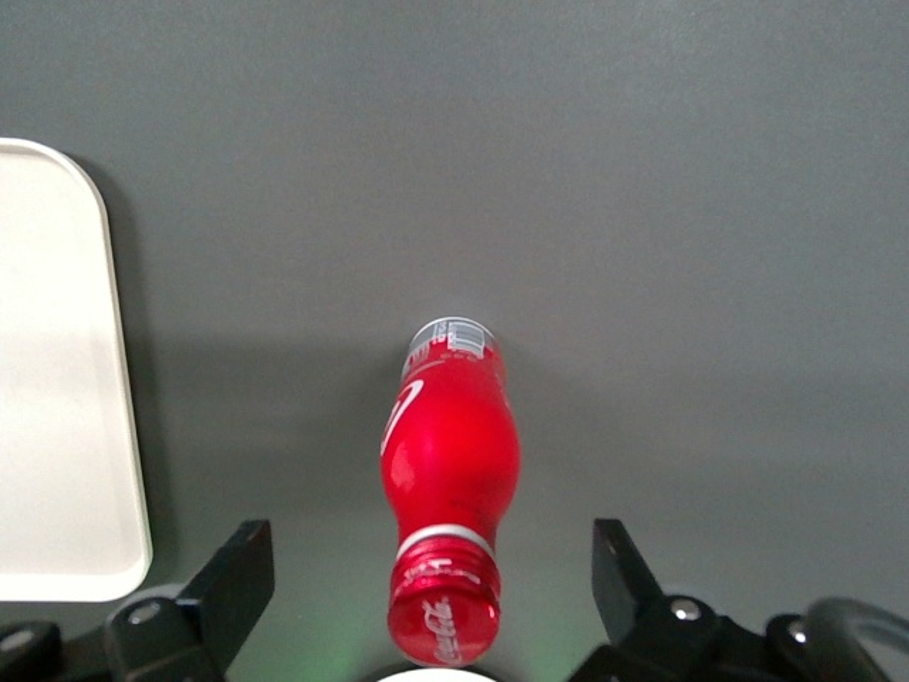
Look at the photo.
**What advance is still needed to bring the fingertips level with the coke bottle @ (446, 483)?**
0.7 cm

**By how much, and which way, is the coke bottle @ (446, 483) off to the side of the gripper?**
Right 0.6 cm

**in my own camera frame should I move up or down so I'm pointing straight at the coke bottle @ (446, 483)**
Up

